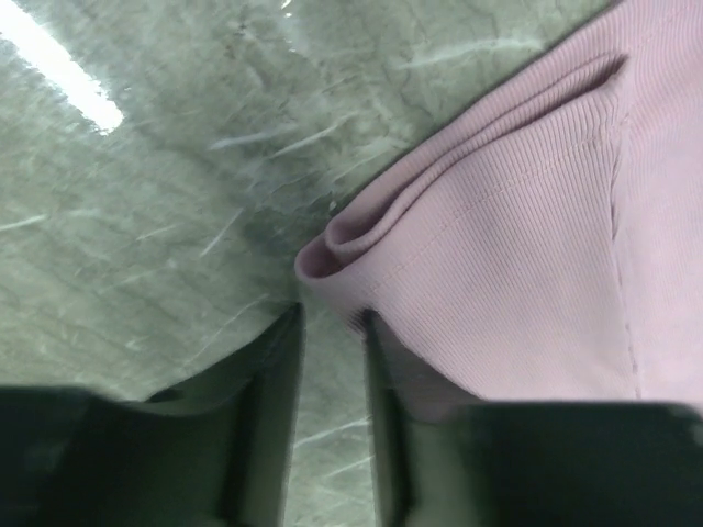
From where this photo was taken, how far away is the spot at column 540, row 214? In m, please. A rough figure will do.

0.15

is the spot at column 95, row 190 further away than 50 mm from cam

yes

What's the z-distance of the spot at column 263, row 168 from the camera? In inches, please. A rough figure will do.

5

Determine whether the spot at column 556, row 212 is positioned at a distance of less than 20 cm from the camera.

yes

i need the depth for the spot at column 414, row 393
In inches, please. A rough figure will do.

3

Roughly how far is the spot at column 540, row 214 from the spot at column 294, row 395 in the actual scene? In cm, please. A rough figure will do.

11

